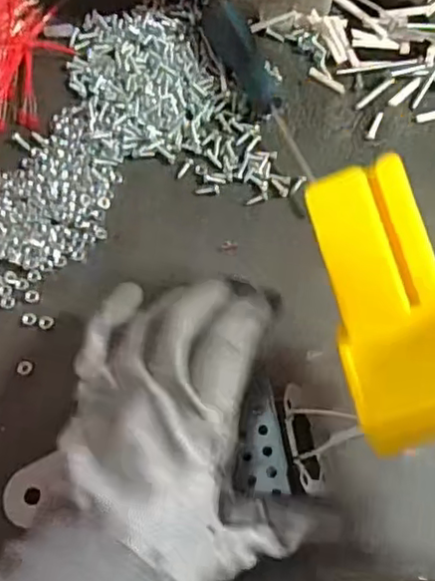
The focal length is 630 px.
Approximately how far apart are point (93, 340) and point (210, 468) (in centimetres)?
8.8

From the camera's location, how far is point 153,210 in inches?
14.81

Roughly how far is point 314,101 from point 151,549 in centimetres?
29.1

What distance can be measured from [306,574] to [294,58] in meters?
0.313

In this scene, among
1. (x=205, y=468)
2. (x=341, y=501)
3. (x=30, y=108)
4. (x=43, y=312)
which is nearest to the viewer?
(x=205, y=468)

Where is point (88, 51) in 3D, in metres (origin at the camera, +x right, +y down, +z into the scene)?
(-0.083, -0.154, 0.416)

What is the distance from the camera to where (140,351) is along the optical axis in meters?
0.277

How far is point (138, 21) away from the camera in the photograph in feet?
1.398

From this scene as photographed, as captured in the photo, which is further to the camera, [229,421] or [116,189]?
[116,189]

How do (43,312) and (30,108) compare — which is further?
(30,108)

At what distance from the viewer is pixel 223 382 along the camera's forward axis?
0.252 metres

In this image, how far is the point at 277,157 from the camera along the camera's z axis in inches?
15.52

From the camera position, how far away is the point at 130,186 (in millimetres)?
381

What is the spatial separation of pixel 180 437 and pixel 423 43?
313mm

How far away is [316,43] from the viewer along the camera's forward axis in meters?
0.418

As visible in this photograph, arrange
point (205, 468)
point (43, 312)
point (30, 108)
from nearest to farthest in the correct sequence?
point (205, 468)
point (43, 312)
point (30, 108)

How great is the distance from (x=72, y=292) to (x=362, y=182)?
0.592 feet

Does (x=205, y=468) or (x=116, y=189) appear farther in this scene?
(x=116, y=189)

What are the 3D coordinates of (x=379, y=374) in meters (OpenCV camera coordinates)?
(0.062, 0.032, 0.239)

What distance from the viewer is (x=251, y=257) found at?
363 mm

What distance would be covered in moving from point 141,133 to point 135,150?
0.012m

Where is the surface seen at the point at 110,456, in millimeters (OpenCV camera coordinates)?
(-42, 65, 250)

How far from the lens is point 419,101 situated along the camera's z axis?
40.6 cm
